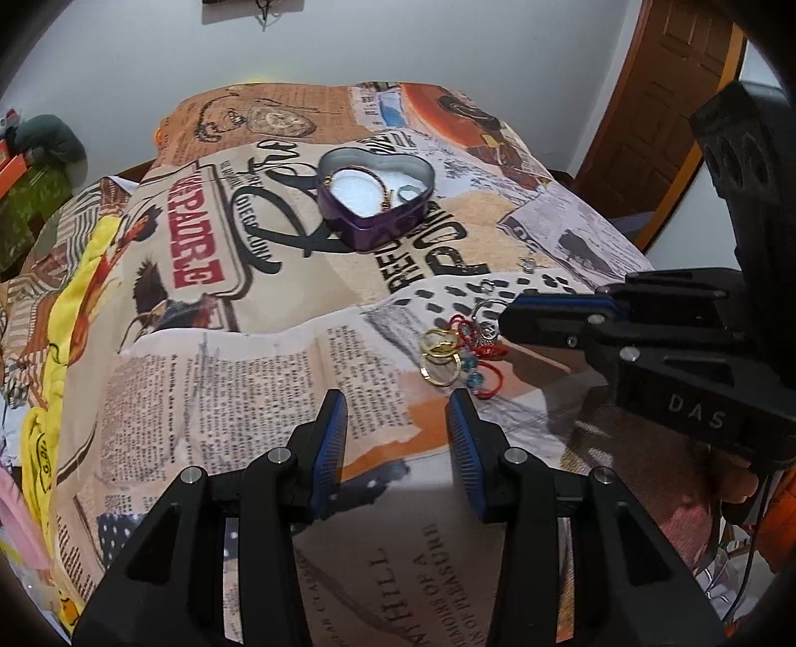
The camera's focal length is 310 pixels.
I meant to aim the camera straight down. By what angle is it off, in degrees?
39
